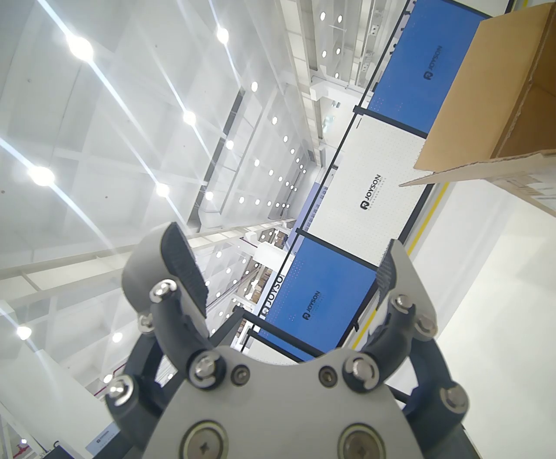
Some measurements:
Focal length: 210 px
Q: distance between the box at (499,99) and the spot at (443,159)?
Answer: The distance is about 0.12 m.
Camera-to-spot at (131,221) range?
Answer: About 8.16 m.
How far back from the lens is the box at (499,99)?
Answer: The box at (499,99) sits about 0.28 m away.
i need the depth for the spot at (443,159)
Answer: About 0.35 m from the camera.
